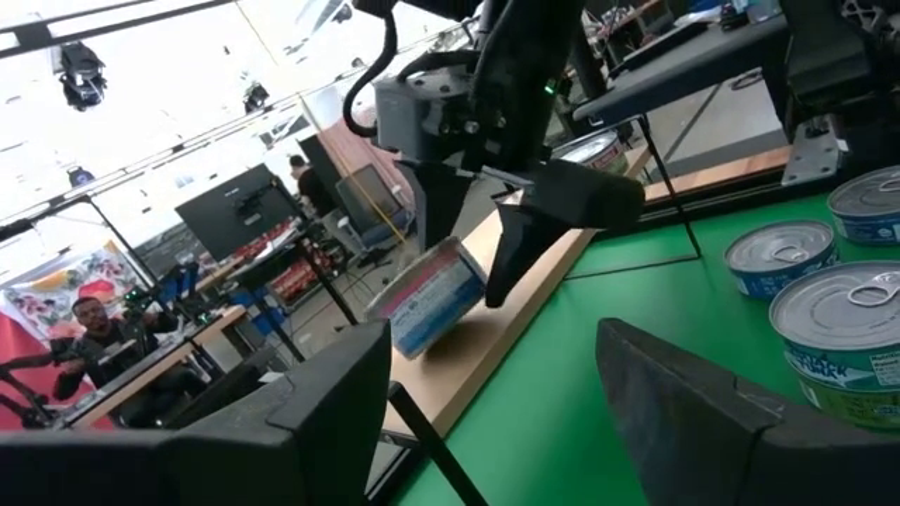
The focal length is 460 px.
(1) The silver-topped can seen at column 782, row 250 within 19 cm of the fingers' ends?
Solution: No
